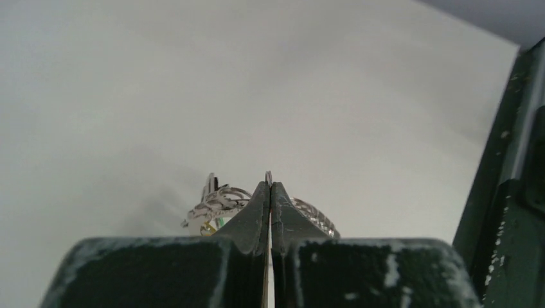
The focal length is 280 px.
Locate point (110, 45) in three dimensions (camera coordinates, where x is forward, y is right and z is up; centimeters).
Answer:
(40.4, -24.2, 16.3)

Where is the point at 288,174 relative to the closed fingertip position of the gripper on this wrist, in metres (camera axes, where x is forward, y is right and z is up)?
(0.173, 0.018, -0.004)

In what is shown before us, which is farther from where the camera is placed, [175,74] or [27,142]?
[175,74]

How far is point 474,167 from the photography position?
14.07 inches

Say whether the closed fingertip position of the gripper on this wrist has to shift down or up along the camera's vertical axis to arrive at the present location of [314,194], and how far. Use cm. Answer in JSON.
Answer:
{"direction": "down", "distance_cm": 2.6}

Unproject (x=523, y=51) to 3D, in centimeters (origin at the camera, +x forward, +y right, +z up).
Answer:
(51.2, 46.3, 19.5)

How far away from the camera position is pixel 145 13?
45.0 centimetres

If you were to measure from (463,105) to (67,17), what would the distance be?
2.039ft

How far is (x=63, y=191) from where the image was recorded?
0.29 metres

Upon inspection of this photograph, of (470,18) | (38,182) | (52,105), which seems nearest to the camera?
(38,182)

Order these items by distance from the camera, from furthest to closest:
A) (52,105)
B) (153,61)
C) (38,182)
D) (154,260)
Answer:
(153,61), (52,105), (38,182), (154,260)

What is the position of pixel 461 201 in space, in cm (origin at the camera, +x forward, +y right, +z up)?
(32.9, 22.4, -5.5)

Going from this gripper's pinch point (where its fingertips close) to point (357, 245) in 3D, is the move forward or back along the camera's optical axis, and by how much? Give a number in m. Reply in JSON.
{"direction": "back", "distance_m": 0.116}

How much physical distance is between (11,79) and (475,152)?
2.018 ft

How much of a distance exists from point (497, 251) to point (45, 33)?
0.65 metres

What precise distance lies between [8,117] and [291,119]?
339 mm

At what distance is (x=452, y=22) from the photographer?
1.746ft

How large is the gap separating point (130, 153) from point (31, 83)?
178 millimetres

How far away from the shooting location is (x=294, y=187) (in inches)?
12.39

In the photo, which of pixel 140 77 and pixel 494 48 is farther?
pixel 494 48

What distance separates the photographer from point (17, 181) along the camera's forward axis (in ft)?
0.94

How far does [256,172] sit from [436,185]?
219 mm

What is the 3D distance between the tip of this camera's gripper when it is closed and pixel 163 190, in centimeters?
19.0

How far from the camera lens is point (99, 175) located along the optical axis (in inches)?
11.78

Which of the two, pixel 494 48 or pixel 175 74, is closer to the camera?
pixel 175 74

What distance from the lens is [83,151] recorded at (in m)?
0.31

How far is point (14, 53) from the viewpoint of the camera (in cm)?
37.6
